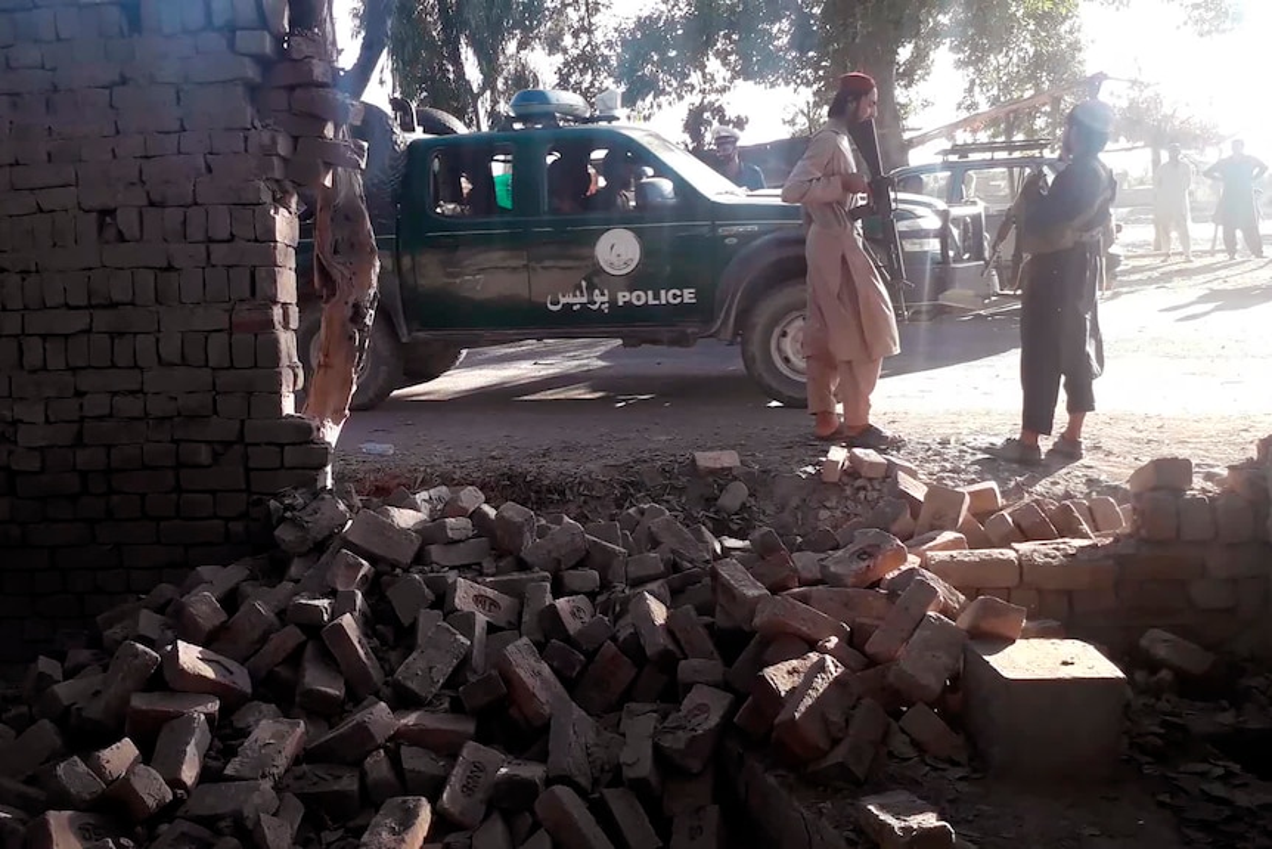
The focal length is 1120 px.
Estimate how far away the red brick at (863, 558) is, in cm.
390.6
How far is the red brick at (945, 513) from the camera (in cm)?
455.9
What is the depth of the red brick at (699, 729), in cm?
338.9
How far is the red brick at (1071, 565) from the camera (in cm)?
402.0
